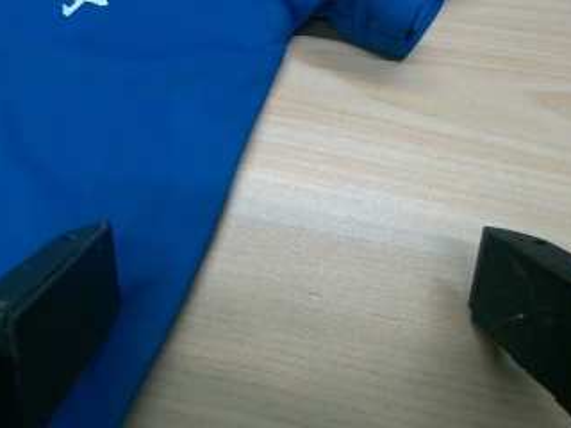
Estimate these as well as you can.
Prompt: How far back from the lens is the sleeve at (379, 22)? (in centimeters)
Response: 14.1

Prompt: Point (131, 359) is how far from the camera? (in centimeters)
Response: 9.4

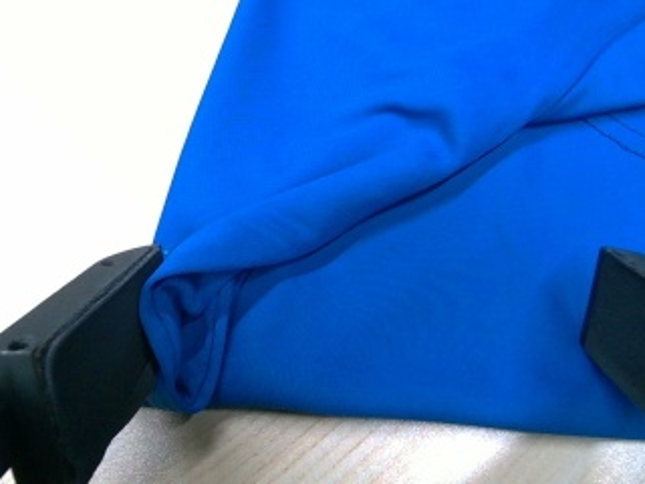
Prompt: How far back from the lens is the cloth at (434, 251)? (in centimeters)
Response: 9.3

Prompt: Point (418, 57) is how far from the camera? (in centimeters)
Response: 12.0

